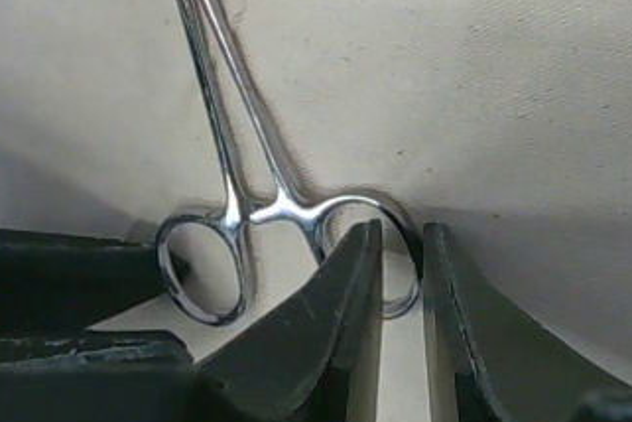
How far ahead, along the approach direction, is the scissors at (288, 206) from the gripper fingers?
1.4 centimetres
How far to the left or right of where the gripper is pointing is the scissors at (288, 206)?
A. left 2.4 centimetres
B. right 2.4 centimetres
A
